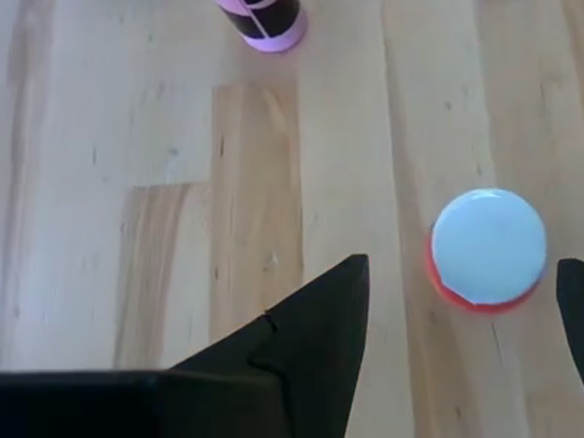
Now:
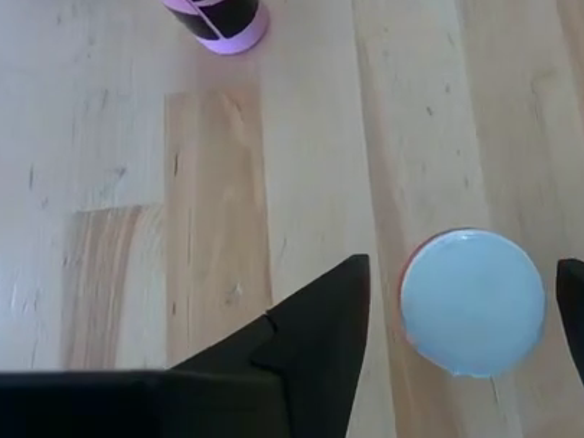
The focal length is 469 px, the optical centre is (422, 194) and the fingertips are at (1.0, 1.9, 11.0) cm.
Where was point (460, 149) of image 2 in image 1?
[474, 141]
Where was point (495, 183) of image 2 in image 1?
[505, 173]
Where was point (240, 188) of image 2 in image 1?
[278, 170]
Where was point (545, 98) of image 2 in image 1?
[552, 98]
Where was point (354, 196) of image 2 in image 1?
[378, 180]
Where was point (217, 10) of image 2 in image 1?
[265, 13]
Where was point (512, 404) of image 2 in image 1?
[514, 358]
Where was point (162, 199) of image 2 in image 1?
[208, 178]
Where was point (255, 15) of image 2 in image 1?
[297, 17]
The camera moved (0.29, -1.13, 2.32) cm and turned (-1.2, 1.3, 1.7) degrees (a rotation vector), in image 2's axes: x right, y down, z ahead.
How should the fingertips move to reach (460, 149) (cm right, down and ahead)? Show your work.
In image 1: (474, 141)
Lens distortion: small
Without the rotation = (474, 141) rotated by (1.2, -1.3, -1.7) degrees = (462, 130)
Shift in y = 130 - 149 = -19 px
Pixels from centre = 130 - 194 = -64 px
Depth = (focal length * move down - pixels from centre * move ahead) / shift = (469 * (-1.13) - (-64) * 2.32) / (-19) = (-529.97 - (-148.48)) / (-19) = -381.49 / (-19) = 20.1 cm
Right of the camera = (x - centre x) * depth / focal length = (460 - 422) * 20.1 / 469 = 1.6 cm
Down from the camera = (y - centre y) * depth / focal length = (149 - 194) * 20.1 / 469 = -1.9 cm
Offset = (right, down, depth) - fingertips = (1.6, -1.9, 20.1) - (1.0, 1.9, 11.0) = (0.6, -3.8, 9.1) cm
Would the fingertips close on that exact spot? no
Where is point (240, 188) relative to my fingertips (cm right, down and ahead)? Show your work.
In image 1: (278, 170)
Lens distortion: small
Without the rotation = (278, 170) rotated by (1.2, -1.3, -1.7) degrees = (265, 164)
Shift in x = 265 - 240 = 25 px
Pixels from centre = 265 - 422 = -157 px
Depth = (focal length * move right - pixels from centre * move ahead) / shift = (469 * 0.29 - (-157) * 2.32) / 25 = (136.01 - (-364.24)) / 25 = 500.25 / 25 = 20.0 cm
Right of the camera = (x - centre x) * depth / focal length = (240 - 422) * 20.0 / 469 = -7.8 cm
Down from the camera = (y - centre y) * depth / focal length = (188 - 194) * 20.0 / 469 = -0.3 cm
Offset = (right, down, depth) - fingertips = (-7.8, -0.3, 20.0) - (1.0, 1.9, 11.0) = (-8.8, -2.2, 9.0) cm
Would the fingertips close on that exact spot? no
